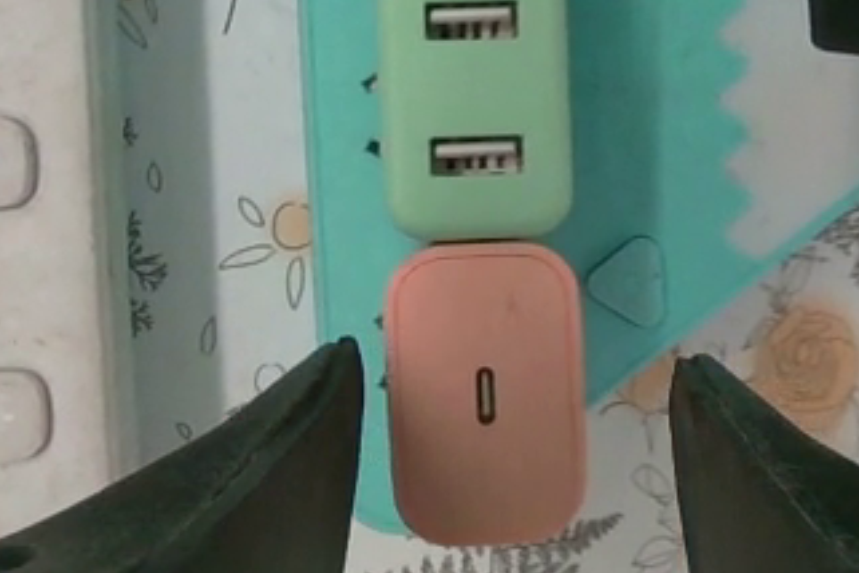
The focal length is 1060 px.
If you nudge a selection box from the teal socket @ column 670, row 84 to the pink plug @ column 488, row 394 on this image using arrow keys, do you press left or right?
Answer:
left
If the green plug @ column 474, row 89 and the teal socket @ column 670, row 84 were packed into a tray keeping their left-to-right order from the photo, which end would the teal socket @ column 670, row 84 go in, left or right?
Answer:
right
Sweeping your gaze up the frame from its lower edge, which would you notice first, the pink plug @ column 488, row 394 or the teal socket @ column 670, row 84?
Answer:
the pink plug
